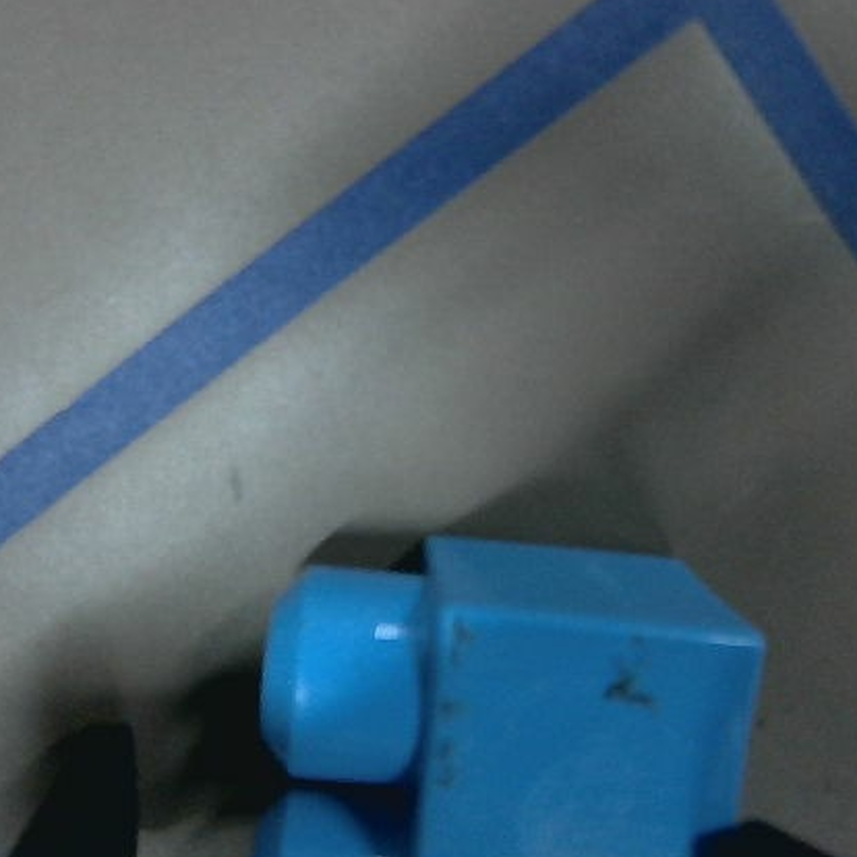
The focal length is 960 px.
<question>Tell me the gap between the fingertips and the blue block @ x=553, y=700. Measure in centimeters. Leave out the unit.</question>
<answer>5.7</answer>
